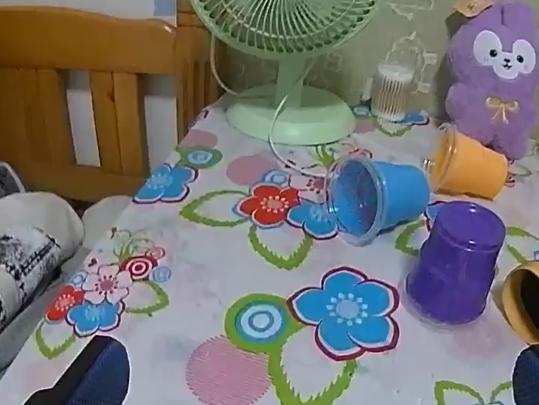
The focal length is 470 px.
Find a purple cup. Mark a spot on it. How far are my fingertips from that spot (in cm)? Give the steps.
Where the fingertips would meet: pixel (316, 327), depth ≈ 13.1 cm
Purple cup: pixel (455, 264), depth ≈ 31.3 cm
Forward = object depth - fingertip depth = 31.3 - 13.1 = 18.2 cm
Right of the fingertips ≈ 9.7 cm
Down from the fingertips ≈ 0.5 cm
Distance = √(forward² + right² + down²) = √(18.2² + 9.7² + 0.5²) = 20.6 cm
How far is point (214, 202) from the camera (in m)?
0.446
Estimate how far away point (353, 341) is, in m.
0.322
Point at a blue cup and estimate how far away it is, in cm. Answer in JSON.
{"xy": [378, 198], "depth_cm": 38.3}
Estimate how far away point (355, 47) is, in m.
0.664
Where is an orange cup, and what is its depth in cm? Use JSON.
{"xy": [469, 162], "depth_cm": 47.2}
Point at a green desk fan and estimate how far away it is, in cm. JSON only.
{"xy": [287, 5], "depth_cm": 44.0}
